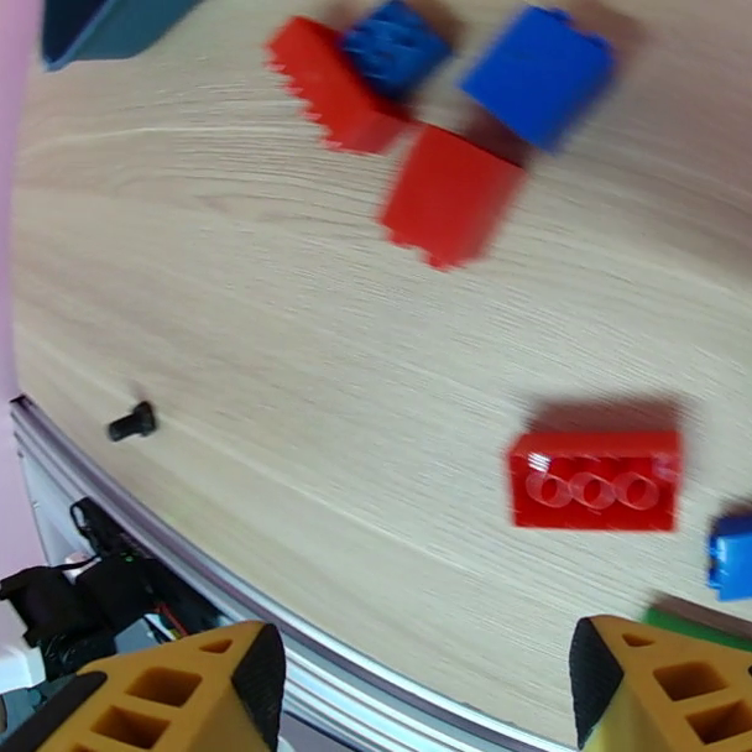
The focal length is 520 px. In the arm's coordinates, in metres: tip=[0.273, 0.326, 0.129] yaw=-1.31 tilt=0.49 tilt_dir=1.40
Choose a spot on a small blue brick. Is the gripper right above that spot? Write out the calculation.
Small blue brick: pixel (395, 51)
Going straight down, the gripper lands at: (553, 457)
Gap right in the picture ≈ -0.058 m
Gap up in the picture ≈ 0.147 m
Picture right, in the arm's axes = (cos(yaw), sin(yaw)) = (cos(-1.31), sin(-1.31)) = (0.258, -0.966)
Picture up, in the arm's axes = (-sin(yaw), cos(yaw)) = (0.966, 0.258)
Move = gap right × picture right + gap up × picture up = -0.058 × (0.258, -0.966) + 0.147 × (0.966, 0.258) = (0.127, 0.094) m
Goal = tip + move = (0.273, 0.326) + (0.127, 0.094) = (0.400, 0.420) m
Distance to move = √(0.127² + 0.094²) = 0.158 m
Lined up (within 0.02 m)? 0.158 ≥ 0.02, so no
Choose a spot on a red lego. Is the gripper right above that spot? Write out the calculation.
Red lego: pixel (573, 481)
Going straight down, the gripper lands at: (553, 457)
Gap right in the picture ≈ 0.008 m
Gap up in the picture ≈ -0.007 m
Picture right, in the arm's axes = (cos(yaw), sin(yaw)) = (cos(-1.31), sin(-1.31)) = (0.258, -0.966)
Picture up, in the arm's axes = (-sin(yaw), cos(yaw)) = (0.966, 0.258)
Move = gap right × picture right + gap up × picture up = 0.008 × (0.258, -0.966) + (-0.007) × (0.966, 0.258) = (-0.005, -0.010) m
Goal = tip + move = (0.273, 0.326) + (-0.005, -0.010) = (0.268, 0.316) m
Distance to move = √((-0.005)² + (-0.010)²) = 0.011 m
Lined up (within 0.02 m)? 0.011 < 0.02, so yes
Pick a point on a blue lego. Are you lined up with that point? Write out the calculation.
Blue lego: pixel (546, 68)
Going straight down, the gripper lands at: (553, 457)
Gap right in the picture ≈ -0.001 m
Gap up in the picture ≈ 0.128 m
Picture right, in the arm's axes = (cos(yaw), sin(yaw)) = (cos(-1.31), sin(-1.31)) = (0.258, -0.966)
Picture up, in the arm's axes = (-sin(yaw), cos(yaw)) = (0.966, 0.258)
Move = gap right × picture right + gap up × picture up = -0.001 × (0.258, -0.966) + 0.128 × (0.966, 0.258) = (0.123, 0.034) m
Goal = tip + move = (0.273, 0.326) + (0.123, 0.034) = (0.396, 0.360) m
Distance to move = √(0.123² + 0.034²) = 0.128 m
Lined up (within 0.02 m)? 0.128 ≥ 0.02, so no
